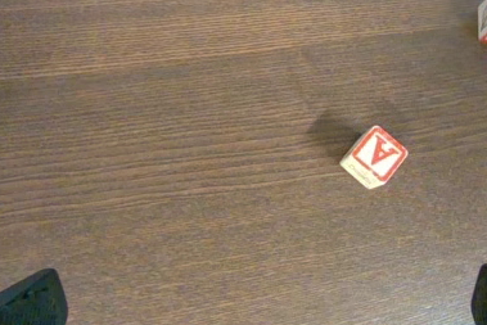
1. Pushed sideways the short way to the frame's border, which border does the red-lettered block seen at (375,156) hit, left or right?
right
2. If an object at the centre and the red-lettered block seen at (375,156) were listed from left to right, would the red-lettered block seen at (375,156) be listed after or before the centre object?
after
